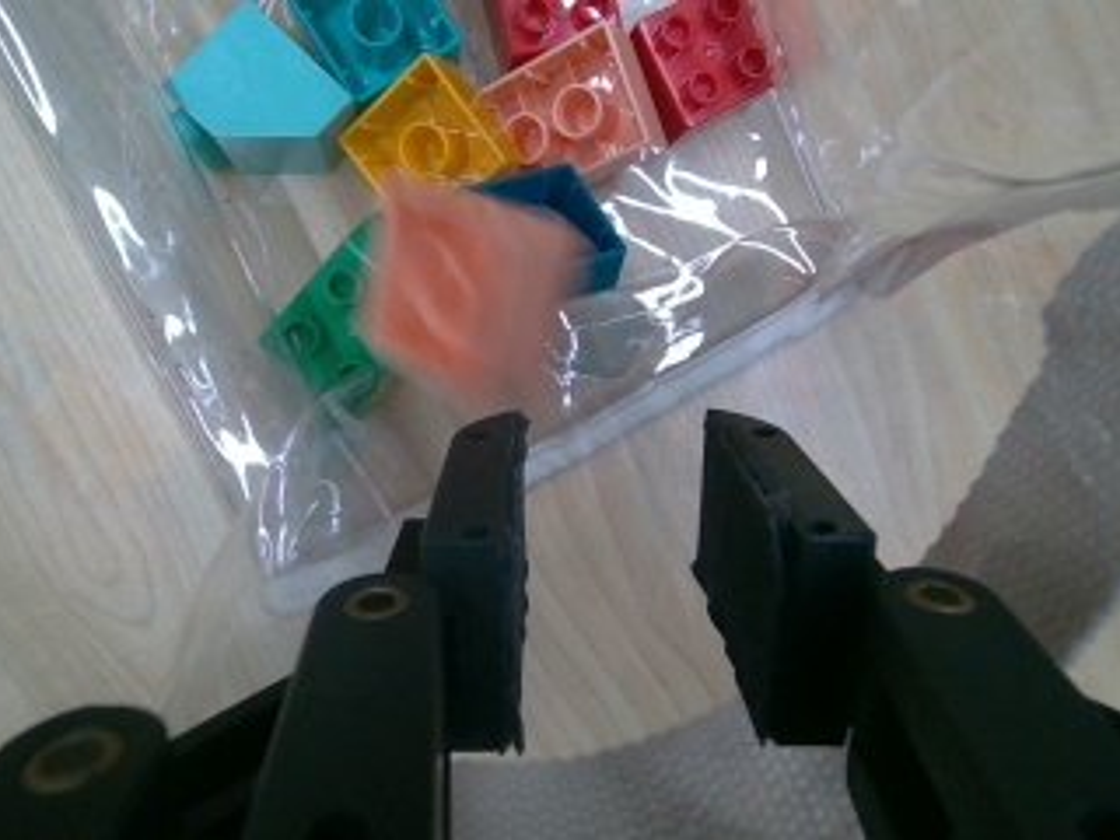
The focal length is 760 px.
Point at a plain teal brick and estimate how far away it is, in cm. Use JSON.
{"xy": [257, 96], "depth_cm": 17.2}
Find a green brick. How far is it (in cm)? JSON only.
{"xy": [316, 330], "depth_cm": 18.7}
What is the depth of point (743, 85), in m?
0.209
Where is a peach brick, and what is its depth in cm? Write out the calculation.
Position in the image: (582, 110)
Edge pixels: (515, 140), (643, 76)
Span in the image = √((643 − 515)² + (140 − 76)²) = 143 px
True span ≈ 3.7 cm
Distance = focal length × true span ÷ span in the image = 760 × 3.7 ÷ 143 = 19.7 cm
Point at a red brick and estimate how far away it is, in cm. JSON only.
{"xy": [712, 61], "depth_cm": 20.6}
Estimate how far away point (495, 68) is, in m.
0.212
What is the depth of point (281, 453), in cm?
20.8
